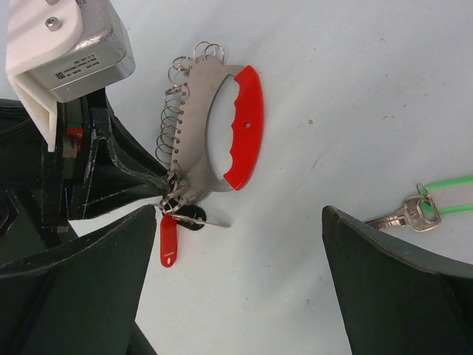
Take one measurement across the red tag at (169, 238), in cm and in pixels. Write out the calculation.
Real size: about 4.8 cm
Edge pixels: (169, 215), (169, 267)
Size in the image = 267 - 215 = 52 px
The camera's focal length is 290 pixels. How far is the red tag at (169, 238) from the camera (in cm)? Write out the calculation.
Distance = focal length * real size / size in the image = 290 * 4.8 / 52 = 26.8 cm
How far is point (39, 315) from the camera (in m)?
0.06
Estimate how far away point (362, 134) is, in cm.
22.8
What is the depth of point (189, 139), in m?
0.28
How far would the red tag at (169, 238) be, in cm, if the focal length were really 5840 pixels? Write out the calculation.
Distance = focal length * real size / size in the image = 5840 * 4.8 / 52 = 539.1 cm
